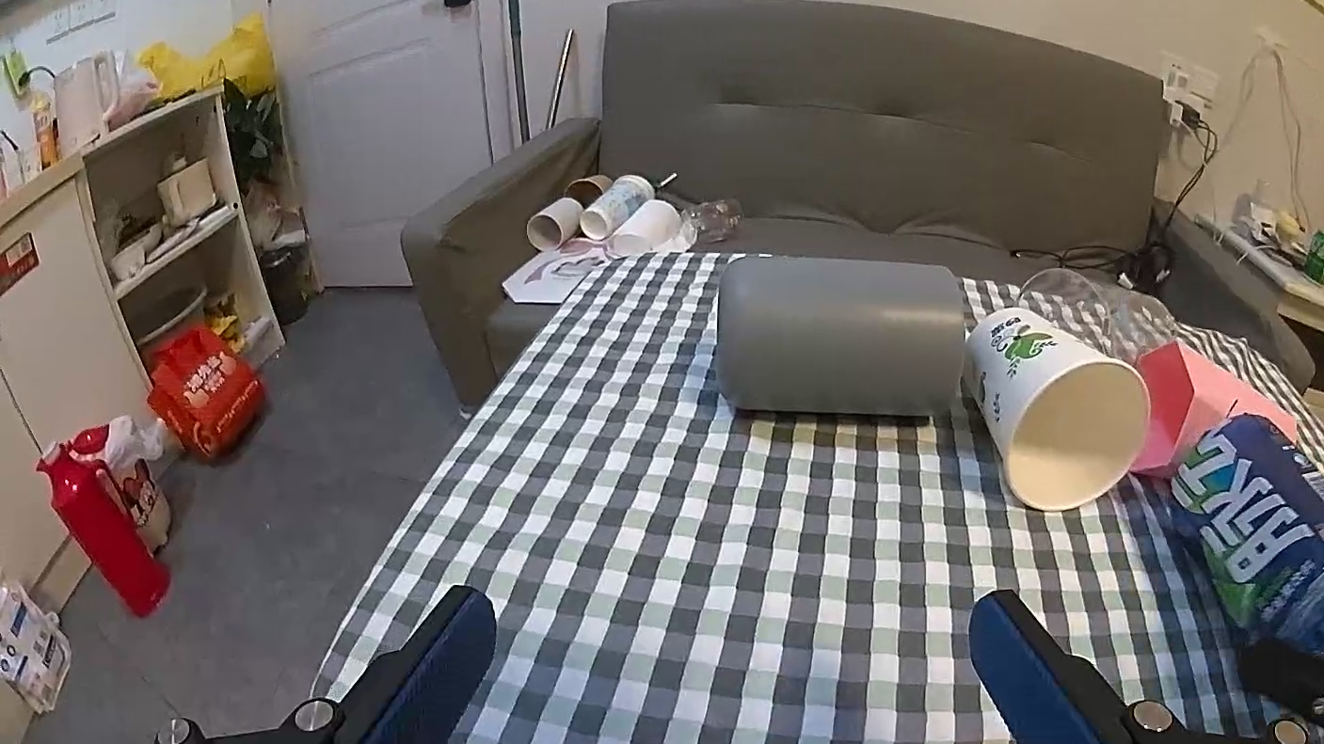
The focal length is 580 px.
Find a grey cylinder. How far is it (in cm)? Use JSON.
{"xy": [807, 334], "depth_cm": 22.7}
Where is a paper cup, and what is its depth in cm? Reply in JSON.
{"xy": [1063, 410], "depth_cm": 20.7}
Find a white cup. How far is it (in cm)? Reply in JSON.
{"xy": [630, 194], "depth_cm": 96.4}
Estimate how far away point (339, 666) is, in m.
0.152
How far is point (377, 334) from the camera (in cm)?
133.9
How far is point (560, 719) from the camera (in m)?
0.150
